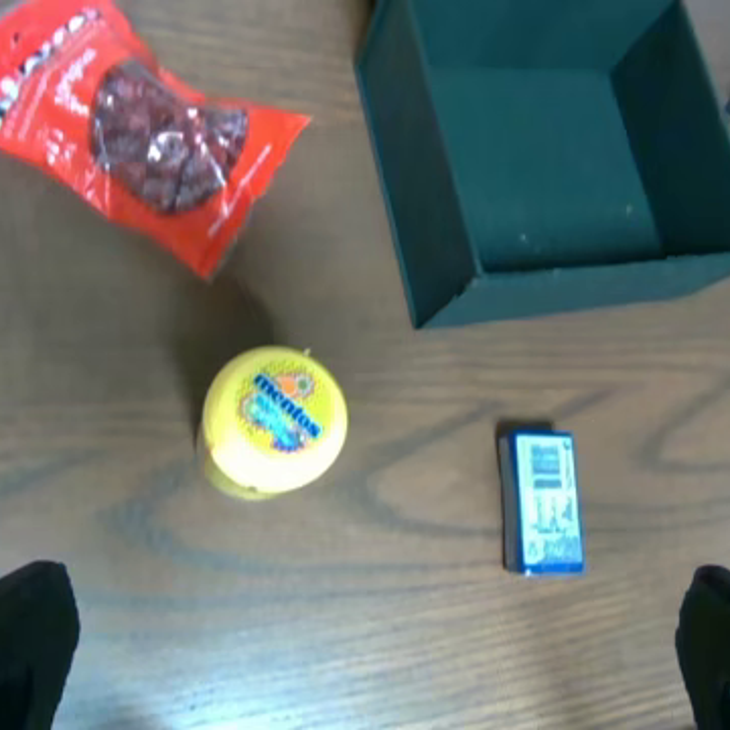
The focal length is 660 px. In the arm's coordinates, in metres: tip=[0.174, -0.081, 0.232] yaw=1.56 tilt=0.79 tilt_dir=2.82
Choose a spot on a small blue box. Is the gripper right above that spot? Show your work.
Small blue box: pixel (536, 453)
Going straight down, the gripper lands at: (216, 568)
Gap right in the picture ≈ 0.165 m
Gap up in the picture ≈ 0.063 m
Picture right, in the arm's axes = (cos(yaw), sin(yaw)) = (cos(1.56), sin(1.56)) = (0.011, 1.000)
Picture up, in the arm's axes = (-sin(yaw), cos(yaw)) = (-1.000, 0.011)
Move = gap right * picture right + gap up * picture up = 0.165 * (0.011, 1.000) + 0.063 * (-1.000, 0.011) = (-0.061, 0.166) m
New position = tip + move = (0.174, -0.081) + (-0.061, 0.166) = (0.113, 0.085) m
Distance to move = sqrt((-0.061)^2 + 0.166^2) = 0.177 m
Lined up (within 0.02 m)? 0.177 >= 0.02, so no
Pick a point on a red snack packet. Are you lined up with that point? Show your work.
Red snack packet: pixel (53, 90)
Going straight down, the gripper lands at: (216, 568)
Gap right in the picture ≈ -0.099 m
Gap up in the picture ≈ 0.227 m
Picture right, in the arm's axes = (cos(yaw), sin(yaw)) = (cos(1.56), sin(1.56)) = (0.011, 1.000)
Picture up, in the arm's axes = (-sin(yaw), cos(yaw)) = (-1.000, 0.011)
Move = gap right * picture right + gap up * picture up = -0.099 * (0.011, 1.000) + 0.227 * (-1.000, 0.011) = (-0.228, -0.097) m
New position = tip + move = (0.174, -0.081) + (-0.228, -0.097) = (-0.054, -0.178) m
Distance to move = sqrt((-0.228)^2 + (-0.097)^2) = 0.248 m
Lined up (within 0.02 m)? 0.248 >= 0.02, so no
